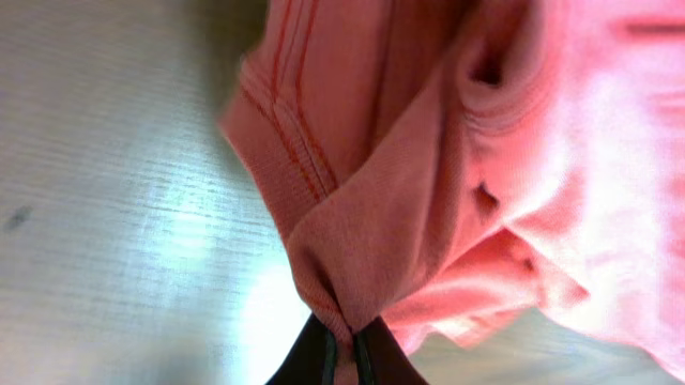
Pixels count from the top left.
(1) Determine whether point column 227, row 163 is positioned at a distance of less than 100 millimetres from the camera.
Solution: no
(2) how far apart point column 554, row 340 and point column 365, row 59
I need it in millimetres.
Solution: 227 millimetres
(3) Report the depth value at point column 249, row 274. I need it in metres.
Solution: 0.161 metres
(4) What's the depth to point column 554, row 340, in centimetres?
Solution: 23.4 centimetres
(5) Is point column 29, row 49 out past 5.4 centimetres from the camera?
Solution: yes
